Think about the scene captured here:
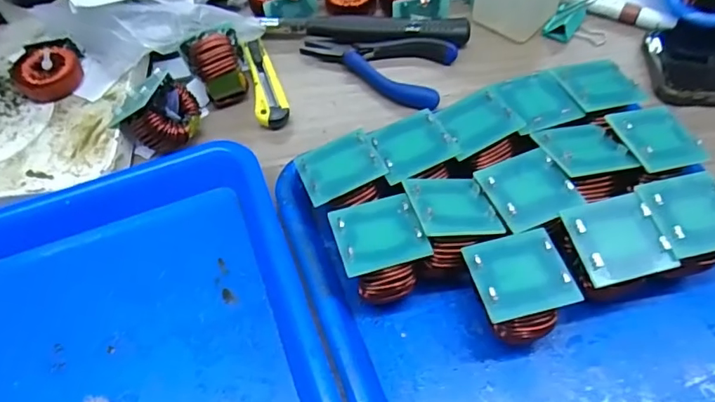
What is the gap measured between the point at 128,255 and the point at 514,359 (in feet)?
0.816

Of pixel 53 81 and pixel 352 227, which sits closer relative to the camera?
pixel 352 227

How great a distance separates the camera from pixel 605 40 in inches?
17.50

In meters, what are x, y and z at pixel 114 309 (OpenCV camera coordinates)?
(-0.150, 0.067, 0.322)

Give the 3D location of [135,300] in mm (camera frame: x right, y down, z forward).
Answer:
(-137, 62, 325)

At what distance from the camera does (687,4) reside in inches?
17.02

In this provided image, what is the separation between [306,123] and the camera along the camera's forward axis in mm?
407

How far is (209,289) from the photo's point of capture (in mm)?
323

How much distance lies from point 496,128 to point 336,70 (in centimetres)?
17.0

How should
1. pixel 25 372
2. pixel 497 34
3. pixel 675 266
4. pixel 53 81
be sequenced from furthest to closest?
pixel 497 34 → pixel 53 81 → pixel 25 372 → pixel 675 266

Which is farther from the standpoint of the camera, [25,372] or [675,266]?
[25,372]

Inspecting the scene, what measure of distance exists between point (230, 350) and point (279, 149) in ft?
0.527

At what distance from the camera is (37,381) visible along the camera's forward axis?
11.64 inches

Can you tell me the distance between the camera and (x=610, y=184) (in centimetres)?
31.0

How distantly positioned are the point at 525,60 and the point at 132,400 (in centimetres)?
38.4

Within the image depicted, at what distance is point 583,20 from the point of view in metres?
0.458

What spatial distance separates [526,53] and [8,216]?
1.333ft

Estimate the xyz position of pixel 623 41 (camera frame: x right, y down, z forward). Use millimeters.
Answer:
(224, -135, 441)

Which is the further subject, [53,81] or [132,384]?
[53,81]

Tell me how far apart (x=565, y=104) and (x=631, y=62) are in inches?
5.68

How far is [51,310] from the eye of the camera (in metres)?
0.321

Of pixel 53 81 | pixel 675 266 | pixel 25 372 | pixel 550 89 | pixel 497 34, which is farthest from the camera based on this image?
pixel 497 34

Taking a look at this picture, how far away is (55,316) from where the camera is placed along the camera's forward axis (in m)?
0.318
